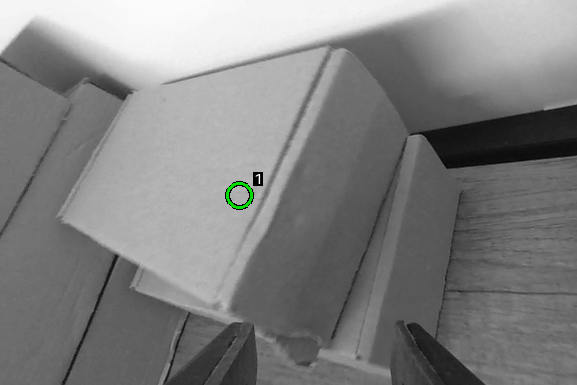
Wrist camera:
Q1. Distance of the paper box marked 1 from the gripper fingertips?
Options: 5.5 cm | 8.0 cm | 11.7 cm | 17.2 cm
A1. 5.5 cm

